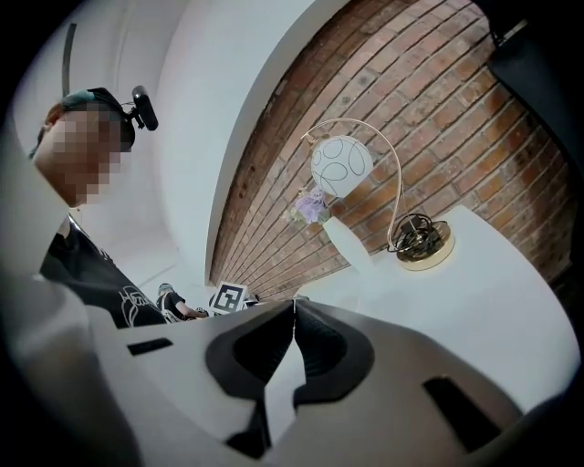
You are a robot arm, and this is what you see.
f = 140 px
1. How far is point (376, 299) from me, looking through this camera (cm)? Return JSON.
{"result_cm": 29.7}
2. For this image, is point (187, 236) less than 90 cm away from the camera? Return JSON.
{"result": false}
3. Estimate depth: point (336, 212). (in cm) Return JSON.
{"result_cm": 49.2}
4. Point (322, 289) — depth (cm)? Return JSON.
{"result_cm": 57.3}
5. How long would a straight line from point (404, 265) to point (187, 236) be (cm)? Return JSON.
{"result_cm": 188.7}
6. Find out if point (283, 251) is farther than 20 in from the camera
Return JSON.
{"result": true}
